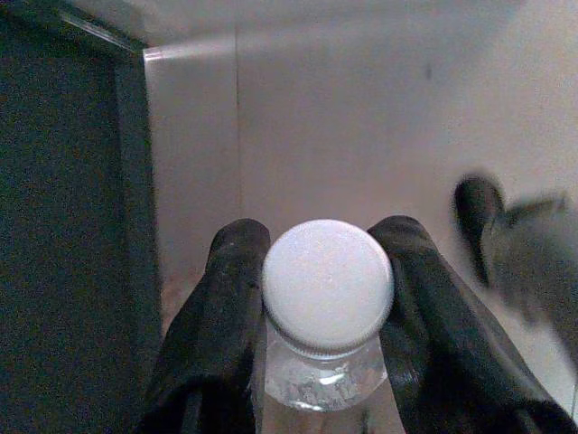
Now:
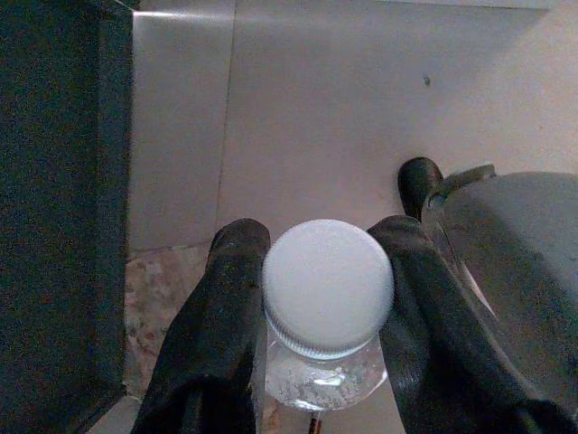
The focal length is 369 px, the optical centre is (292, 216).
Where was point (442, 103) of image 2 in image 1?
[444, 89]
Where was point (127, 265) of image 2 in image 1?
[163, 292]
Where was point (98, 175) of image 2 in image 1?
[127, 208]
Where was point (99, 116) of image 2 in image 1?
[123, 152]
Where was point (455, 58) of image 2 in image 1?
[449, 45]
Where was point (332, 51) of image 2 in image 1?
[331, 58]
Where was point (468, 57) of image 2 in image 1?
[462, 42]
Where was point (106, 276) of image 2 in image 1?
[142, 305]
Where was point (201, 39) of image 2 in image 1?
[208, 68]
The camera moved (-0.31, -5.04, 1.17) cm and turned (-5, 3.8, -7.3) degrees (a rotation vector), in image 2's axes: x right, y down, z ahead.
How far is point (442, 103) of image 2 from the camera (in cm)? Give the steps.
In image 1: (444, 89)
Lens distortion: small
Corrected for the turn = (444, 89) rotated by (5, -3.8, 7.3) degrees = (437, 75)
Shift in y = 75 - 103 = -28 px
Pixels from centre = 75 - 216 = -141 px
Depth = (focal length · move down - pixels from centre · move ahead) / shift = (369 · (-5.04) - (-141) · 1.17) / (-28) = (-1859.76 - (-164.97)) / (-28) = -1694.79 / (-28) = 60.5 cm
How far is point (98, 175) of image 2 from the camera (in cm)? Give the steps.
In image 1: (127, 208)
Lens distortion: small
Corrected for the turn = (127, 208) rotated by (5, -3.8, 7.3) degrees = (100, 151)
Shift in y = 151 - 175 = -24 px
Pixels from centre = 151 - 216 = -65 px
Depth = (focal length · move down - pixels from centre · move ahead) / shift = (369 · (-5.04) - (-65) · 1.17) / (-24) = (-1859.76 - (-76.05)) / (-24) = -1783.71 / (-24) = 74.3 cm
